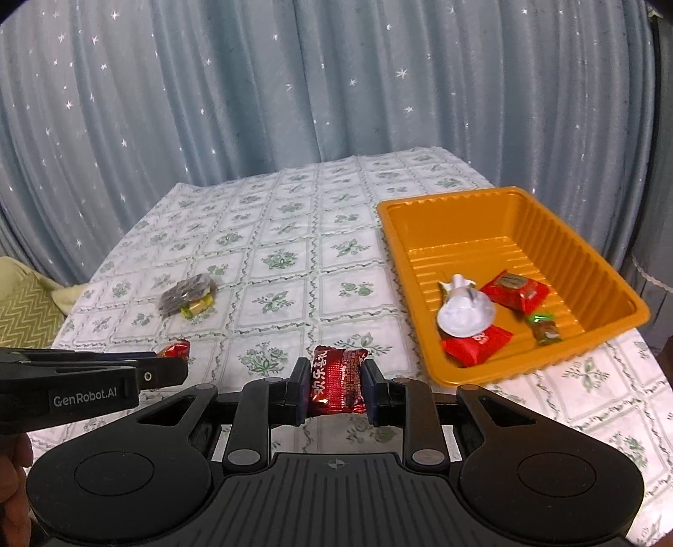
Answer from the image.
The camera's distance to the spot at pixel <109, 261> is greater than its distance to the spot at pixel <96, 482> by 0.52 m.
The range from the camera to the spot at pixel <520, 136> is 0.75 m.
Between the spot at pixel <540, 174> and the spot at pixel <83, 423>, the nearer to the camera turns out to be the spot at pixel <83, 423>.
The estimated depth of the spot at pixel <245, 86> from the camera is 0.72 m.
